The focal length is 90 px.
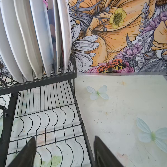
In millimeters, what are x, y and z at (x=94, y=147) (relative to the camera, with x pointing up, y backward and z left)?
(-58, -91, -10)

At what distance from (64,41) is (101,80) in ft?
1.33

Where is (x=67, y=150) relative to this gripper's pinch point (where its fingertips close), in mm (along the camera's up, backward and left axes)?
(-166, -224, 36)

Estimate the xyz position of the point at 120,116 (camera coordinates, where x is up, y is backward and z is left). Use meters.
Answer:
(-0.128, -0.415, -0.147)

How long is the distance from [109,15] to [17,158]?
1.575ft

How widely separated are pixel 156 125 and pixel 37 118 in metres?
0.46

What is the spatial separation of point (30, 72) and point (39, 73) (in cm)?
2.0

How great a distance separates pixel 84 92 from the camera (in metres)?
0.48

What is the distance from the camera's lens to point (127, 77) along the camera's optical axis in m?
0.56

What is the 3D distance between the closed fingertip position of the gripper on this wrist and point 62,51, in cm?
14.3

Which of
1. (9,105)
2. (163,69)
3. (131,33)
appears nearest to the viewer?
(9,105)

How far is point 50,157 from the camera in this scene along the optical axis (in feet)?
0.97

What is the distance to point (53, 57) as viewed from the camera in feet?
0.61

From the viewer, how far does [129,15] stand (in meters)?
0.41

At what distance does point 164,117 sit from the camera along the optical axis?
0.43m

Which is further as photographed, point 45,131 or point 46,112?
point 46,112

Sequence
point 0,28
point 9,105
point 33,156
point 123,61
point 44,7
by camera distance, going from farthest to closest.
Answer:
point 123,61 > point 9,105 > point 44,7 > point 0,28 > point 33,156

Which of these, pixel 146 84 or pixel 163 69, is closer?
pixel 146 84

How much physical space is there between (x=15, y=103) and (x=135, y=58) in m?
0.63

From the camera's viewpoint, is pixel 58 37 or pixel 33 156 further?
pixel 58 37

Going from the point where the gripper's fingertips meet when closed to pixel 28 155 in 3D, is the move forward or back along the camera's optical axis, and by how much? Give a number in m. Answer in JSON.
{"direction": "back", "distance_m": 0.027}

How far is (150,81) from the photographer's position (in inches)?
21.54

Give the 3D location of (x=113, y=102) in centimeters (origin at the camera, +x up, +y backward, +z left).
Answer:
(-8.2, -45.6, -13.2)

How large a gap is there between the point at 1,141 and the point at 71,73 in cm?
31.7

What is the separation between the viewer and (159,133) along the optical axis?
1.262 ft

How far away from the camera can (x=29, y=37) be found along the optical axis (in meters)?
0.15

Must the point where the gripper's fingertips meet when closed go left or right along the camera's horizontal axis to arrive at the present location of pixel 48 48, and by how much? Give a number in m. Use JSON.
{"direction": "left", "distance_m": 0.046}
